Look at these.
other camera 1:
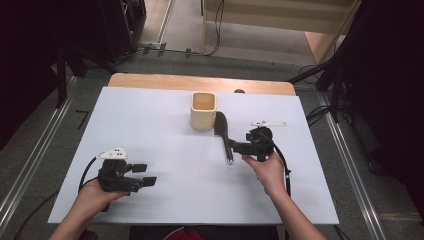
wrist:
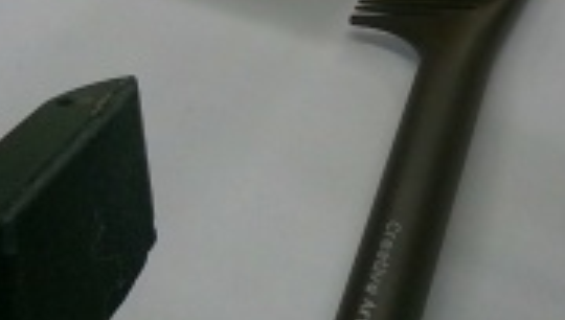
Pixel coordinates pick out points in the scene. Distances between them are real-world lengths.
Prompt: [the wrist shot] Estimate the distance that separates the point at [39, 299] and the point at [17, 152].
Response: Somewhere around 0.7 inches.

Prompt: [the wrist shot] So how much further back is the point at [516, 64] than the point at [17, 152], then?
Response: It's 3.8 inches deeper.

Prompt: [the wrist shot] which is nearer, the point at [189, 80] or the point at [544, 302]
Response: The point at [544, 302] is nearer the lens.

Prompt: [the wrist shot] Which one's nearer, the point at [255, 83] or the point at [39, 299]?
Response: The point at [39, 299] is closest.

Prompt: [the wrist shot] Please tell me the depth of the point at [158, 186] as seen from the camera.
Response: Somewhere near 8.2 inches.

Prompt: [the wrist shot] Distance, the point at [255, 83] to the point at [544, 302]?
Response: About 4.2 inches.

